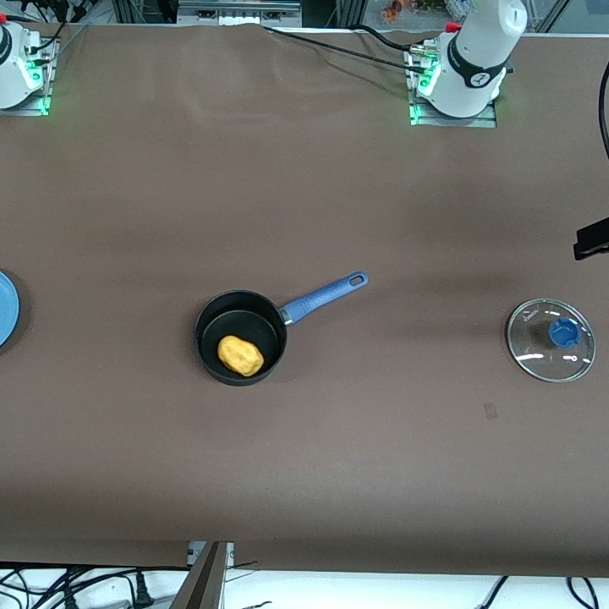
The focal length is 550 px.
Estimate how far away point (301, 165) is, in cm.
121.1
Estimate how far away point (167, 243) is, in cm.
115.4
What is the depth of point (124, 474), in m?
1.006
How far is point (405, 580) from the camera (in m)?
0.952
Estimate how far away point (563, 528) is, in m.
0.976
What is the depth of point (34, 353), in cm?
107.7
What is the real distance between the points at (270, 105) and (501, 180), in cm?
53.3
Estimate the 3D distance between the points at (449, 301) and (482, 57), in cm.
49.2
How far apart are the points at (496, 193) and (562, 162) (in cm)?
17.2
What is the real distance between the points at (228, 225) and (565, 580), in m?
0.891
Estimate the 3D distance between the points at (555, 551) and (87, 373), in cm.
90.0
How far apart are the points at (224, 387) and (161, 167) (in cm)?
50.5
